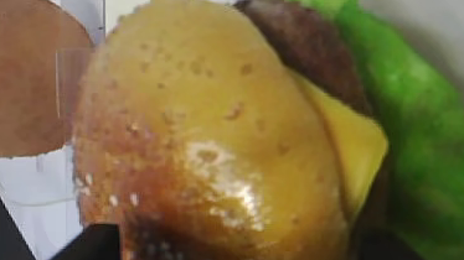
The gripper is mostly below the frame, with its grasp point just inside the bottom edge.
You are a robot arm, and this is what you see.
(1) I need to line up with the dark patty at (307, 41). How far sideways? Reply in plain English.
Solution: Lining my fingers up with the dark patty at (307, 41) takes a sideways move of 1.4 cm right.
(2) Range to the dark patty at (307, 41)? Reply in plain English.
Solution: Looking through the camera, the dark patty at (307, 41) is about 13.6 cm away.
